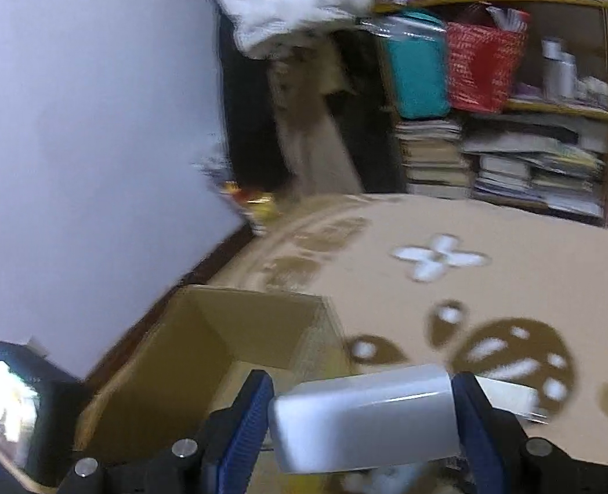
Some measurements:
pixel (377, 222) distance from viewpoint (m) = 0.51
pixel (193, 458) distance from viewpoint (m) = 0.07
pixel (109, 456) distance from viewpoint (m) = 0.22
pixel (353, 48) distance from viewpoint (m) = 1.09
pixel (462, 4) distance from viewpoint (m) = 0.75
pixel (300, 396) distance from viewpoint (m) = 0.10
